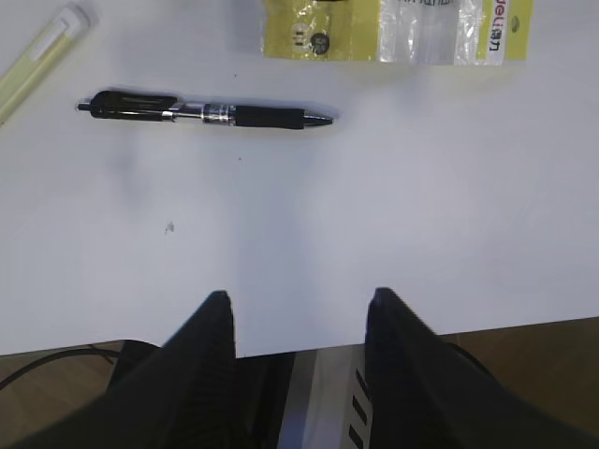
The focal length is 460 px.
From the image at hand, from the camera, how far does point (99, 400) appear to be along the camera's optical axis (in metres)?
0.071

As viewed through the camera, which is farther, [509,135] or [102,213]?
[102,213]

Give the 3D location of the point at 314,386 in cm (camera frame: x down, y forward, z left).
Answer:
(26.0, 66.7, -2.0)

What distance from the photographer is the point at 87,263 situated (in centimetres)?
30.3

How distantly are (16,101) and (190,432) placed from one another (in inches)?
10.32

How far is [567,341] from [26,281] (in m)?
1.187

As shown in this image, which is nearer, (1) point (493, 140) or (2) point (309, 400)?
(1) point (493, 140)

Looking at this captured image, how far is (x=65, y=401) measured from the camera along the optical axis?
1.352 m

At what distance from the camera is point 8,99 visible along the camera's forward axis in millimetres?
267

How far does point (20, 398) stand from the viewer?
4.513 feet

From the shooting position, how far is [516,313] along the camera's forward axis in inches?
10.82

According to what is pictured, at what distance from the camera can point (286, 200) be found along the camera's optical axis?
0.273m

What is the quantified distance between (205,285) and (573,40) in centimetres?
24.7

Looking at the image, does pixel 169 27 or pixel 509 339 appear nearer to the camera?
pixel 169 27

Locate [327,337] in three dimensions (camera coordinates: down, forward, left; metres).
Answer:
(0.084, 0.296, -0.017)

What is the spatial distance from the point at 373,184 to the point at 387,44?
7.6cm

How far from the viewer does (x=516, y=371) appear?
116.1 centimetres

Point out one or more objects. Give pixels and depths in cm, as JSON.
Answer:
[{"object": "black pen", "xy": [207, 112], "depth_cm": 25.6}, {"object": "waste paper", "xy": [388, 28], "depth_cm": 22.7}]
